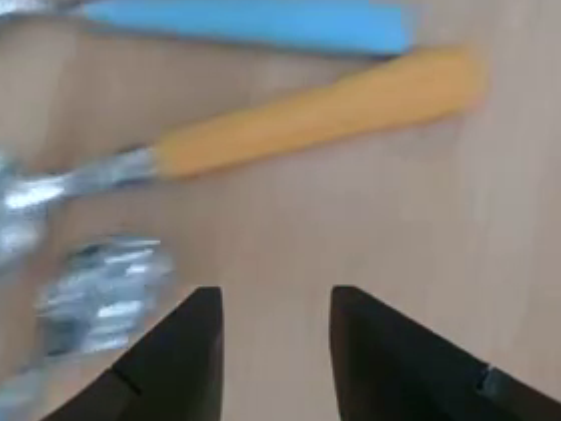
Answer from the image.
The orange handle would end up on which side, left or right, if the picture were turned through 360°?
right

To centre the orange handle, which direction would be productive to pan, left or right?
right

